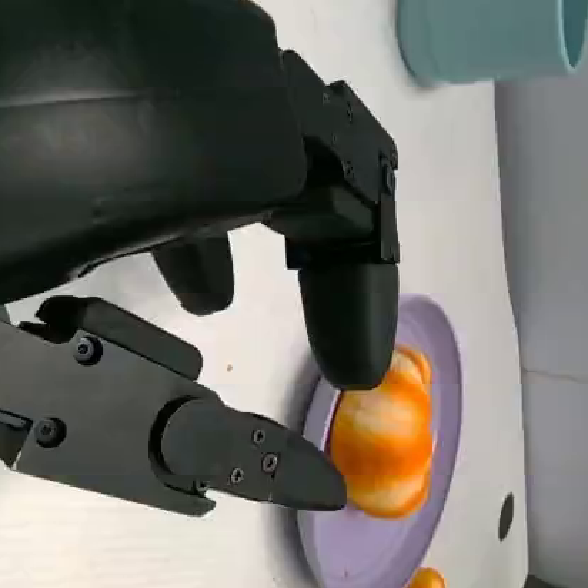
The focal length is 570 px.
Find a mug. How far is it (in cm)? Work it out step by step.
Location: (457, 39)
Endpoints: (400, 39), (585, 39)
Size in pixels = 585 - 400 = 185 px
Actual size ~ 10.6 cm
Depth = focal length * actual size / size in pixels = 570 * 10.6 / 185 = 32.7 cm
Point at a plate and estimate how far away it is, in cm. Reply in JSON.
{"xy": [366, 558], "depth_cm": 36.3}
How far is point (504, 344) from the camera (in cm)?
57.8
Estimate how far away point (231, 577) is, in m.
0.270
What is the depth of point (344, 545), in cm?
34.2
